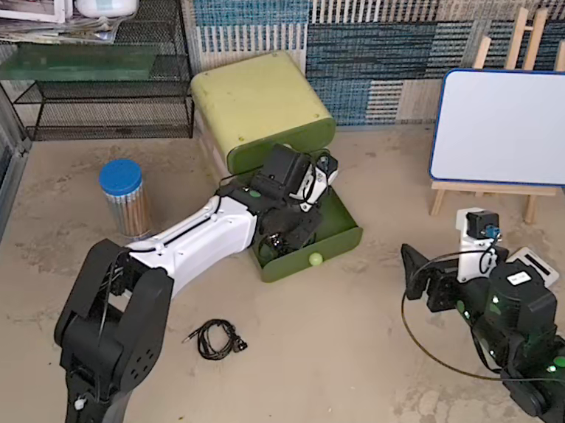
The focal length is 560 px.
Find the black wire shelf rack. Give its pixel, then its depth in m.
(124, 87), 1.171 m
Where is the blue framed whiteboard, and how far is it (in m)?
(491, 126), 0.980 m
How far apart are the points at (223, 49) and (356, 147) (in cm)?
35.0
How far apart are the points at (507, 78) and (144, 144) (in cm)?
73.1
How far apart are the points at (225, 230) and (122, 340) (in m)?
0.17
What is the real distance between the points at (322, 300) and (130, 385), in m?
0.48
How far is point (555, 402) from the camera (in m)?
0.57
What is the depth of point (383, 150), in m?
1.20
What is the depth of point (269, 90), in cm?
98.5
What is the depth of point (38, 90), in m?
1.15
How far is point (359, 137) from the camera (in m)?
1.26
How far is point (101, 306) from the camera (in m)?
0.57
